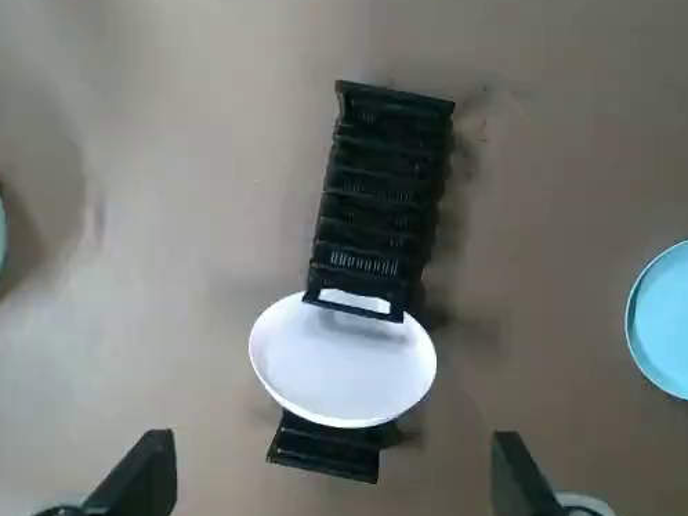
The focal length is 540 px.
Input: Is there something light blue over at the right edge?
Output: Yes, there is.
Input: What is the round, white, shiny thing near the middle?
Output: A white plate
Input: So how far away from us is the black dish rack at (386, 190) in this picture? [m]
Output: Along the camera's viewing axis, the black dish rack at (386, 190) is 0.571 m out.
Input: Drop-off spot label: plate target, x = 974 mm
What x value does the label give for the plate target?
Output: 974 mm
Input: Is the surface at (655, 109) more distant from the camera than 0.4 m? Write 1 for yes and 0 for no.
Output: 1
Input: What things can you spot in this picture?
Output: There is a black slatted rack, a white plate, light blue round items at the left and right edges, and two dark gripper fingers on a brownish surface.
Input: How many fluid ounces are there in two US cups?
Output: Two US cups hold 16 US fluid ounces.
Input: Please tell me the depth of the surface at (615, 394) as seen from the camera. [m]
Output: Relative to the camera, the surface at (615, 394) sits at a depth of 0.603 m.
